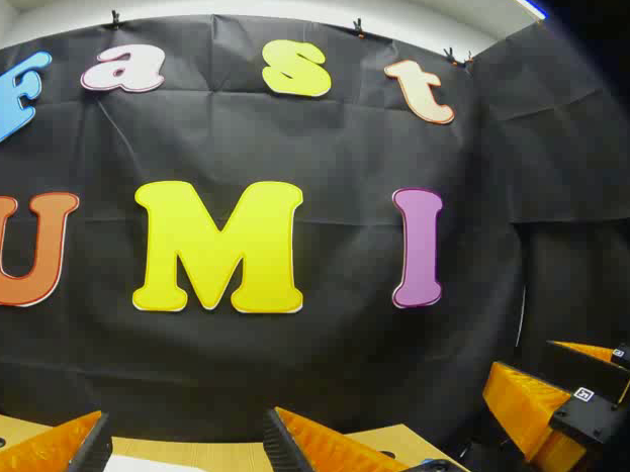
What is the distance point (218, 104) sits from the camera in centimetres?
69.4

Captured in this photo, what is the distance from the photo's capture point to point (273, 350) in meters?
0.634

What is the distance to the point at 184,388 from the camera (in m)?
0.553

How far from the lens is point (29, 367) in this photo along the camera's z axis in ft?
1.386

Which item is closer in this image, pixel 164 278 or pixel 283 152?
pixel 164 278

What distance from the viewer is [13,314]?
0.430 metres

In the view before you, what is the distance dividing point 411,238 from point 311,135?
36.3 centimetres

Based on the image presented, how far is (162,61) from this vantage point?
66.6 centimetres

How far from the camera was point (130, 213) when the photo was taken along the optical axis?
0.575 m

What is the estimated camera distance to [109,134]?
58.4cm

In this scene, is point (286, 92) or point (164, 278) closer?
point (164, 278)

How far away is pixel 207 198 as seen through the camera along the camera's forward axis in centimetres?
64.0

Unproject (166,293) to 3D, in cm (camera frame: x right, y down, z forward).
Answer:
(-29.0, 12.8, 57.2)

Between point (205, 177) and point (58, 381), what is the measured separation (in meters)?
0.611

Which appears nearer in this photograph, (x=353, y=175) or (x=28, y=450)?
(x=28, y=450)

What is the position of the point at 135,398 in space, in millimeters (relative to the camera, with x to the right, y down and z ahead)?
(-352, 389, 509)

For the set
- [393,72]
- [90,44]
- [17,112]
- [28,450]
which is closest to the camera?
[28,450]

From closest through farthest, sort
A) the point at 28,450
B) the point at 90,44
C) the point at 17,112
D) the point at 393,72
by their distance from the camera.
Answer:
1. the point at 28,450
2. the point at 17,112
3. the point at 90,44
4. the point at 393,72

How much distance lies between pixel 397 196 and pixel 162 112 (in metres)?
0.600

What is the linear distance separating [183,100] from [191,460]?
35.05 inches

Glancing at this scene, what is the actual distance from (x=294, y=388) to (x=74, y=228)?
627 millimetres

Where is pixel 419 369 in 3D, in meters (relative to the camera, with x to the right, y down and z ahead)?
(0.308, 0.374, 0.767)

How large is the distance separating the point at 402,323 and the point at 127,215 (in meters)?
0.696
